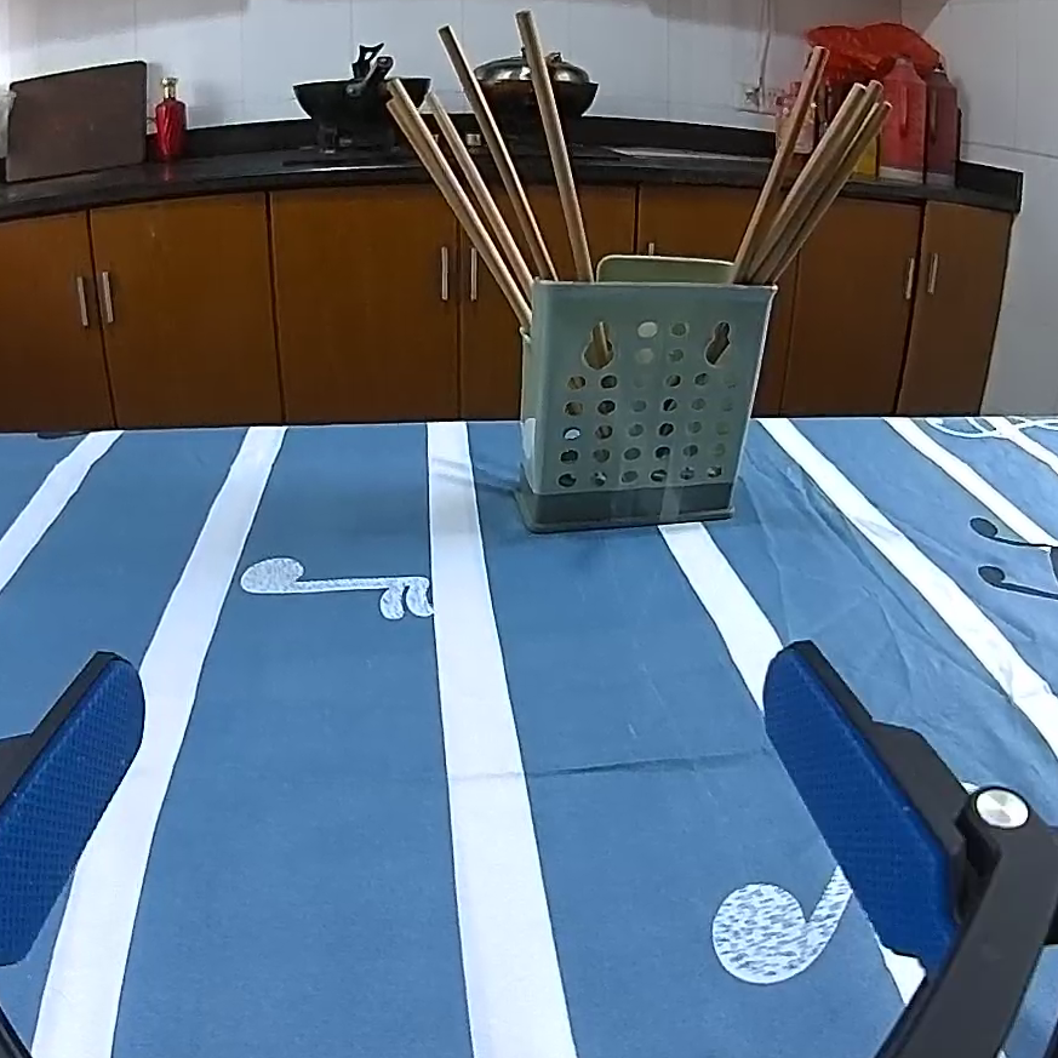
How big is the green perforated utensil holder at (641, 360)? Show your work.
Real span ≈ 15.6 cm
Edges: (639, 523), (652, 256)
Span in the image = √((652 − 639)² + (523 − 256)²) = 267 px
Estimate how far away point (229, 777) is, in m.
0.251
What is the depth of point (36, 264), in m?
1.375
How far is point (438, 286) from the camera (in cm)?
151.9
